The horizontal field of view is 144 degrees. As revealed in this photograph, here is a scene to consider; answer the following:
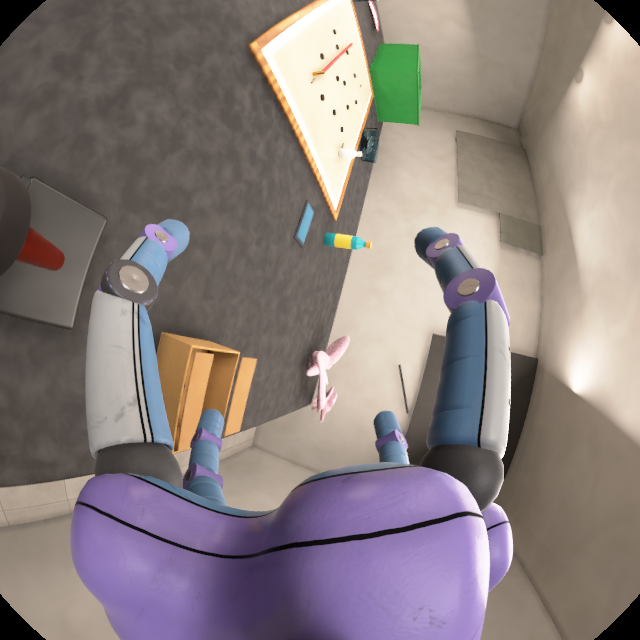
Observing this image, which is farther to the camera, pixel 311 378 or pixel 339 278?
pixel 339 278

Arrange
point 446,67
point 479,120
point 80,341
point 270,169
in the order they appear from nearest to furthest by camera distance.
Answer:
point 80,341, point 270,169, point 446,67, point 479,120

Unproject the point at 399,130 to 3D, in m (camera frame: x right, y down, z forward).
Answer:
(1.090, -2.598, 2.687)

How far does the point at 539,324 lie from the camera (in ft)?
6.113

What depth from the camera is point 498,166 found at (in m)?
2.170

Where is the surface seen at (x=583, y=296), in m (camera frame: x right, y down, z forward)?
(2.012, -0.179, 1.181)

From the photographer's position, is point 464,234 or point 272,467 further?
point 464,234

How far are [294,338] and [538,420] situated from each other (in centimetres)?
216.3

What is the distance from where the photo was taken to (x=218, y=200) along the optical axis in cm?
48.8

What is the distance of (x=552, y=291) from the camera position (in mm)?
1676

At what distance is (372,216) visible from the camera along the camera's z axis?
8.361 ft

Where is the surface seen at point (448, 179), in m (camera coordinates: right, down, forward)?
(1.498, -1.638, 2.384)

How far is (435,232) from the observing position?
0.402ft

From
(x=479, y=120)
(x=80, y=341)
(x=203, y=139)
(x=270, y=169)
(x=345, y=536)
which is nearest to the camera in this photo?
(x=345, y=536)

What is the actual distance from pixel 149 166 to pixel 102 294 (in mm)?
412

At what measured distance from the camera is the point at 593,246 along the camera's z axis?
1.041 m

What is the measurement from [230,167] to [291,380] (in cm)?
92.0

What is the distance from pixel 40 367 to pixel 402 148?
3618 mm

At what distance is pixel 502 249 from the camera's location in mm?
2095

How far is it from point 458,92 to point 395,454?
13.971 ft

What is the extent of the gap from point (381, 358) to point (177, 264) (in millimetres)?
2066

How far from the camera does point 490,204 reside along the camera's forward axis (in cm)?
214.3
